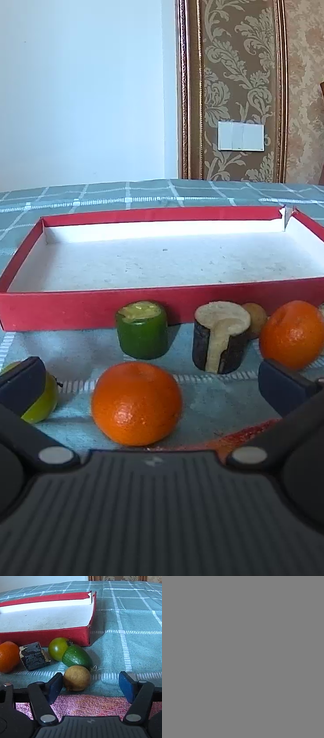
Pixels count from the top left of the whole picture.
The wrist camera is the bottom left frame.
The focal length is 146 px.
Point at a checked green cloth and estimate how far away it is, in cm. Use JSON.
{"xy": [150, 635], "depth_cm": 24.5}
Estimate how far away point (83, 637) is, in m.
0.218
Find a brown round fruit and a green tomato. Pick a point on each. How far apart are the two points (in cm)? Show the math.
Brown round fruit: pixel (77, 677), depth ~ 14.6 cm
Green tomato: pixel (58, 648), depth ~ 18.5 cm
Gap in the image plane ~ 4.0 cm
Depth gap = 18.5 - 14.6 = 3.9 cm
Total distance = sqrt(gap in the image plane**2 + depth gap**2) = sqrt(4.0**2 + 3.9**2) = 5.6 cm
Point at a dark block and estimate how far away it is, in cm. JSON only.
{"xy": [33, 656], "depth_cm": 17.3}
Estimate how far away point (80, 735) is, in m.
0.046
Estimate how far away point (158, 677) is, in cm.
16.6
